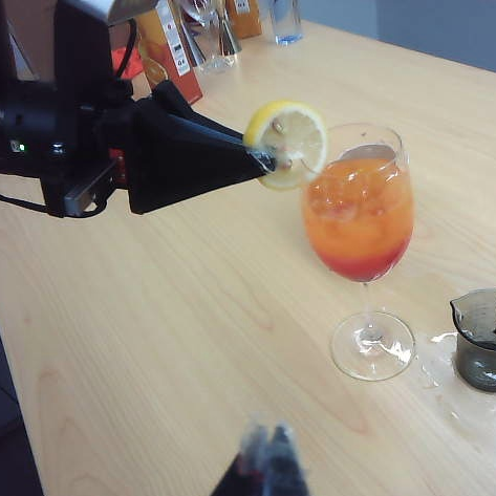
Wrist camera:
The gripper tips — how far from the lemon slice? Tell me briefly. Answer: 21.5 cm in a straight line.
